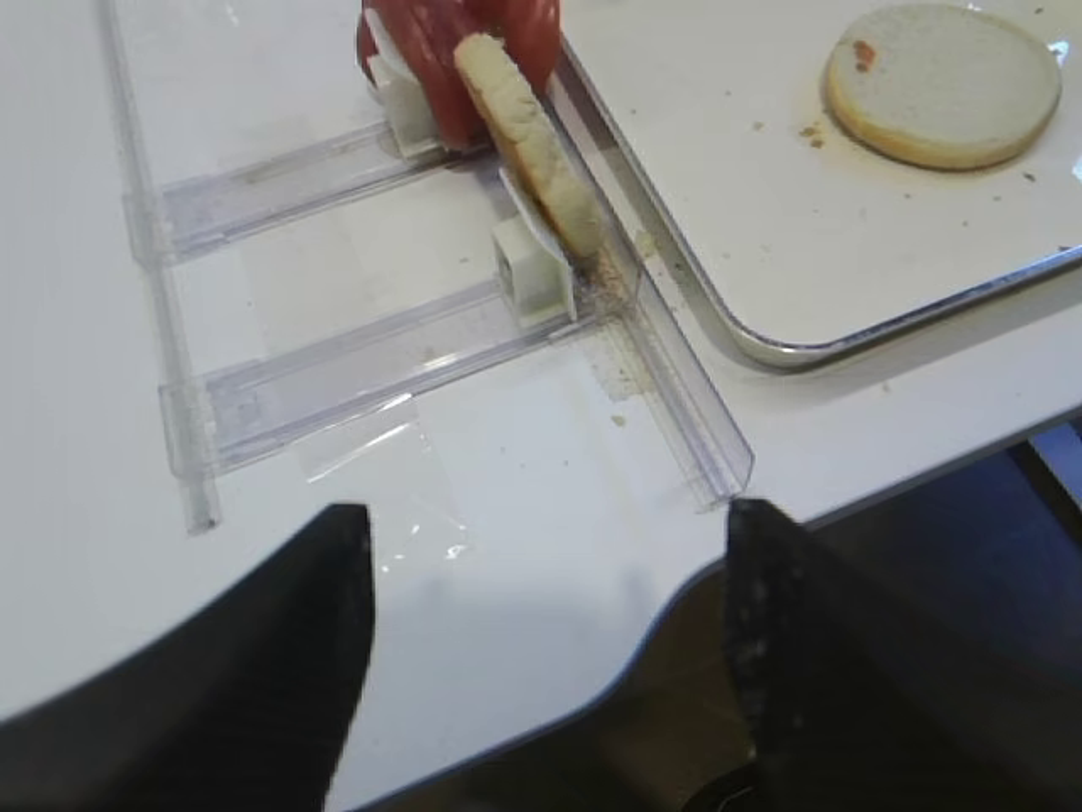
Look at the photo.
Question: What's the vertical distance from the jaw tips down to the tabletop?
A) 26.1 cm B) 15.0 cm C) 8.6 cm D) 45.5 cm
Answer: B) 15.0 cm

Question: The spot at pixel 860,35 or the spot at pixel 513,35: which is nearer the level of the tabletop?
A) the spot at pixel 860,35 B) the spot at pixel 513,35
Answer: A) the spot at pixel 860,35

